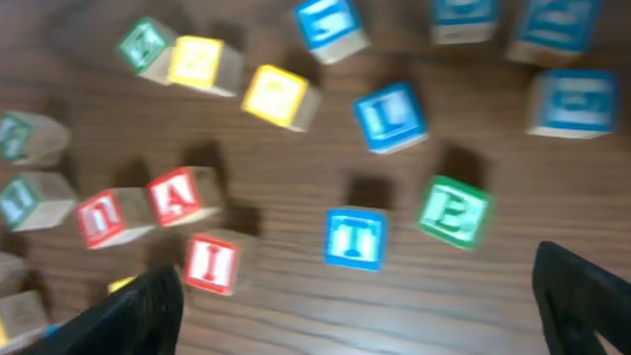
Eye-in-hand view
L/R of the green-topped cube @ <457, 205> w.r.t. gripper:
right
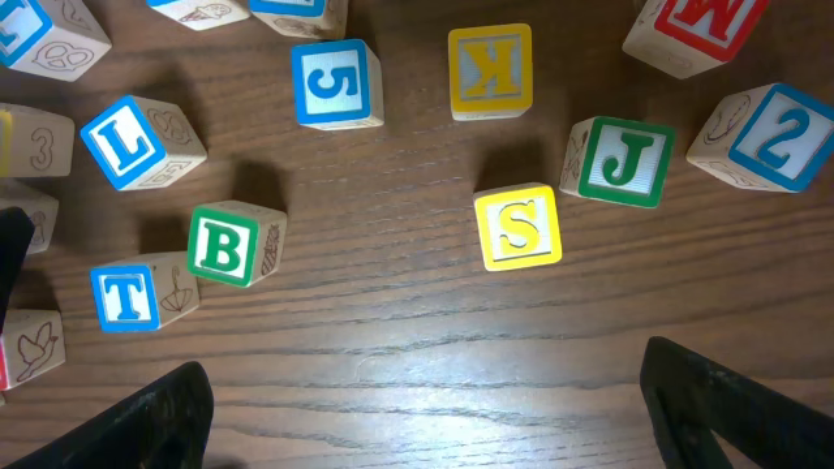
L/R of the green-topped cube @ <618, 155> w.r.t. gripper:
right
